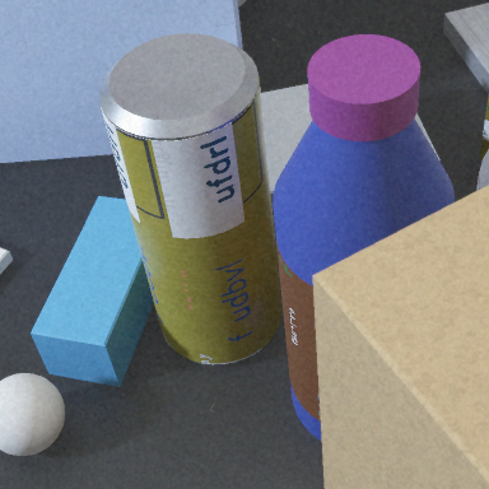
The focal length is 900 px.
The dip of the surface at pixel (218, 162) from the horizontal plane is 90 deg.
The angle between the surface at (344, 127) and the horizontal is 90 deg.
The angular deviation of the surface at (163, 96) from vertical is 90 deg.
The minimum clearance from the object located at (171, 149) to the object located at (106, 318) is 6 mm.
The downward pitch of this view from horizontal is 48 deg.
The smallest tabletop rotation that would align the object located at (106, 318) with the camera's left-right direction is 75 deg.
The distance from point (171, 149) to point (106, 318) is 103 mm.
